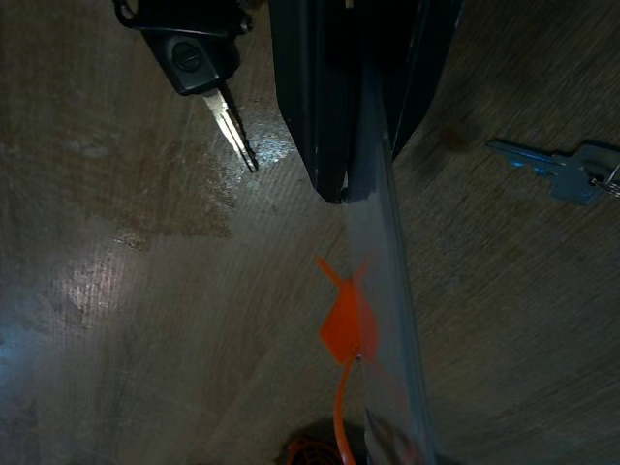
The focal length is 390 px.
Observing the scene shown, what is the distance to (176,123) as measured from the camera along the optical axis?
0.684 ft

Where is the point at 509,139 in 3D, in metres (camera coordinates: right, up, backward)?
(0.094, 0.047, -0.179)

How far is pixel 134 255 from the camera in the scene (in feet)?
0.910

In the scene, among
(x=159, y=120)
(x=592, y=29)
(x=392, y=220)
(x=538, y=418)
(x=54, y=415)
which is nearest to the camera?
(x=392, y=220)

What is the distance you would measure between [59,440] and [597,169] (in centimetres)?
74.3

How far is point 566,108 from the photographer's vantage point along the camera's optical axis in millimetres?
165

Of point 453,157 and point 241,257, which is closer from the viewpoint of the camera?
point 453,157

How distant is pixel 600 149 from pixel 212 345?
30.1cm

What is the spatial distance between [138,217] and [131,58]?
102 mm

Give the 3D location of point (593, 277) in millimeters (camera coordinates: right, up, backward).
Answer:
(158, -21, -212)

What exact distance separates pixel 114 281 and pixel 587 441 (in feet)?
1.319

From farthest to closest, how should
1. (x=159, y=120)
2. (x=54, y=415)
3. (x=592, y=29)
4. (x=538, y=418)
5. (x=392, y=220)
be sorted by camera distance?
(x=54, y=415), (x=538, y=418), (x=159, y=120), (x=592, y=29), (x=392, y=220)

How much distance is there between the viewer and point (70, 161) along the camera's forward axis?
0.231 m

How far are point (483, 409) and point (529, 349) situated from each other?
0.086 metres

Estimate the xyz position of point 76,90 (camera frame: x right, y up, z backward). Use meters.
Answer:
(-0.123, 0.079, -0.201)

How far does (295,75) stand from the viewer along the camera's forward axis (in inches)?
2.72

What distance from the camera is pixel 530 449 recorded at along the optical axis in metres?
0.339

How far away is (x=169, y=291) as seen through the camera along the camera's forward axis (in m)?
0.299

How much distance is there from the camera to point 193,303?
30.4 cm

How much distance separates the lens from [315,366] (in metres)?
0.321

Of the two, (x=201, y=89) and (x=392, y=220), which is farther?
(x=201, y=89)

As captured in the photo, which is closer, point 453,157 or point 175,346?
point 453,157

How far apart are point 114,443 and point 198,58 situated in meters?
0.572
